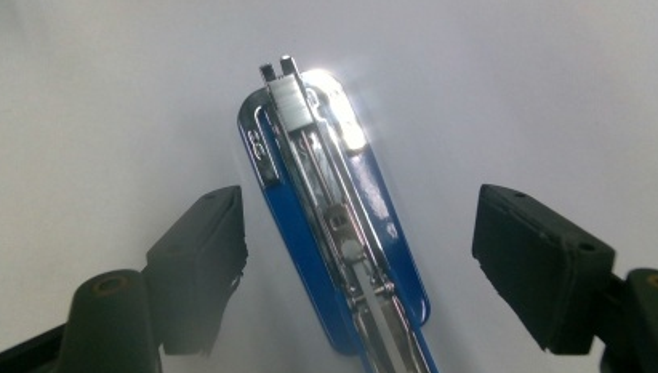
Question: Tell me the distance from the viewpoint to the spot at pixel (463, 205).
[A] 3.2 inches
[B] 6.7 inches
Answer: B

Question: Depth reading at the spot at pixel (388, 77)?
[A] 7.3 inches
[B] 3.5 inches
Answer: A

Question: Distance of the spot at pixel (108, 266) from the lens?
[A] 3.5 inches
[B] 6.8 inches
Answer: B

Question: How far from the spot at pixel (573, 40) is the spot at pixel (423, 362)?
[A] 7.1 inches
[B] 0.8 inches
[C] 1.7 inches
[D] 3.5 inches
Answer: A

